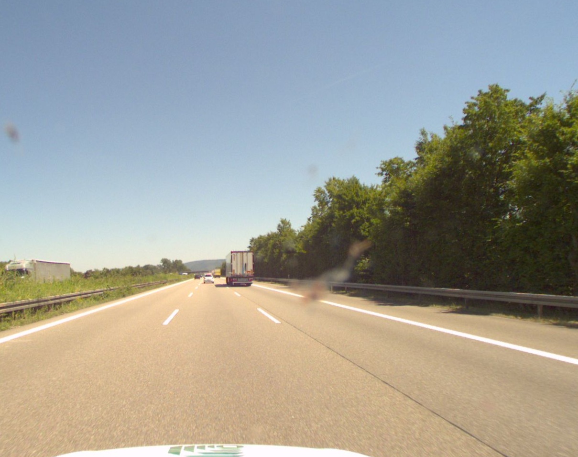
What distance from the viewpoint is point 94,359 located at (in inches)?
305

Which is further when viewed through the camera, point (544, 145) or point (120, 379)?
point (544, 145)

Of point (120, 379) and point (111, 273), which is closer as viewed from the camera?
point (120, 379)

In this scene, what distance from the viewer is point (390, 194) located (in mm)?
34845

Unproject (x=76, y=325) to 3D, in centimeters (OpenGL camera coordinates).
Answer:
(-651, -290, -1304)

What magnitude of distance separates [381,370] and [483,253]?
1774 cm

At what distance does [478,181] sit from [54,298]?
19270 mm

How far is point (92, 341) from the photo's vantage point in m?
9.74

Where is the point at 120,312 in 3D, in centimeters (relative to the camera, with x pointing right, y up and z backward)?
(-683, -334, -1755)

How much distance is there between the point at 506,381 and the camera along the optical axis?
6.81m

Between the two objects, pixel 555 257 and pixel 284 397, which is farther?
pixel 555 257

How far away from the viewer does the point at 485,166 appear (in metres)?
23.5

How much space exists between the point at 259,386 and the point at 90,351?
14.5 ft

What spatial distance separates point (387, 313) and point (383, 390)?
1146cm

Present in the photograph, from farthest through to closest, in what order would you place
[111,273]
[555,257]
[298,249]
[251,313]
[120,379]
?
1. [298,249]
2. [111,273]
3. [555,257]
4. [251,313]
5. [120,379]

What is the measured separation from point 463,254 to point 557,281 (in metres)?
5.92

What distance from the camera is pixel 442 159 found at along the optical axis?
2304 centimetres

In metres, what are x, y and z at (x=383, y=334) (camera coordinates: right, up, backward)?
(2.09, -2.51, -11.42)

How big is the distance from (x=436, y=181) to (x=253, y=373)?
1950 centimetres

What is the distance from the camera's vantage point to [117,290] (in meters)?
29.7

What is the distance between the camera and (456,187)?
2457 centimetres

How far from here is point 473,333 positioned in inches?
462

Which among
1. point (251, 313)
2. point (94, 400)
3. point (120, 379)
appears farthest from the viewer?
point (251, 313)
